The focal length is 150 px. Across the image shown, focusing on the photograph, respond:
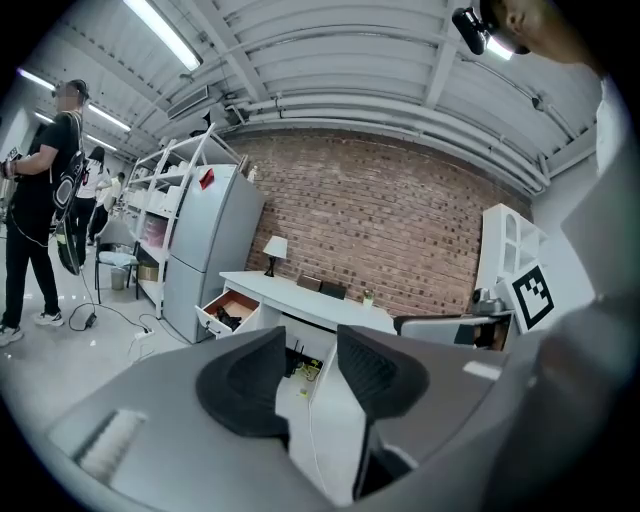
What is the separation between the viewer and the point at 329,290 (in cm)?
122.9

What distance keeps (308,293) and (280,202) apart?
993 mm

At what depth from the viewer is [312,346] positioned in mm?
1277

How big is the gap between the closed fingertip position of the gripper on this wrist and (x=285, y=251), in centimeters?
126.7

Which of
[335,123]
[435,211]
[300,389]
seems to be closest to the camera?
[300,389]

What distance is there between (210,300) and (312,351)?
1.01 metres

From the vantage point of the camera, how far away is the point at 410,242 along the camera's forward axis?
1.26 m

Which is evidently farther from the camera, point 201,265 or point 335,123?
point 335,123

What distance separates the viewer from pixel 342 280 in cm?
134.7

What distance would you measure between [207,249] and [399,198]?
1706 millimetres

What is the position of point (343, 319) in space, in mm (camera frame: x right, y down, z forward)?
(152, 377, 824)

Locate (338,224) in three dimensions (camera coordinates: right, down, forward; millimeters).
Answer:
(201, -281, 1399)

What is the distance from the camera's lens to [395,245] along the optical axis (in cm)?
128.7

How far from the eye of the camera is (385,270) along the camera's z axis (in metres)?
1.29

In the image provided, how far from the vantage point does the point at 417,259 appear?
1.24 metres

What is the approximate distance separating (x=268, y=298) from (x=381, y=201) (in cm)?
128.5

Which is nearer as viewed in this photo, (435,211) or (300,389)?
(300,389)

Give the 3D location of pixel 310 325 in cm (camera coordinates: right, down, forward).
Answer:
(-6.0, 64.1, 128.3)

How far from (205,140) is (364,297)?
2034mm

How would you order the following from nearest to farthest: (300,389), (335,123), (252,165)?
(300,389) < (335,123) < (252,165)

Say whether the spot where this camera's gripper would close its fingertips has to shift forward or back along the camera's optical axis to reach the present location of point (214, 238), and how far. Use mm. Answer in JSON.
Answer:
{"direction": "forward", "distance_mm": 881}

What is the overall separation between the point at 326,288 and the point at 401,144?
5.787 ft

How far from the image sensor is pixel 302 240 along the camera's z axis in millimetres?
1451

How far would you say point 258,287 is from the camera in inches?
36.85

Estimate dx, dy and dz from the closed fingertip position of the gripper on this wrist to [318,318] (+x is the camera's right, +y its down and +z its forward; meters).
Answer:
(-0.001, 0.304, 0.691)

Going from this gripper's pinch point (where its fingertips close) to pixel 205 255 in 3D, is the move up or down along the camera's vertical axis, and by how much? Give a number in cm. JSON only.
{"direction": "up", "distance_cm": 4.4}
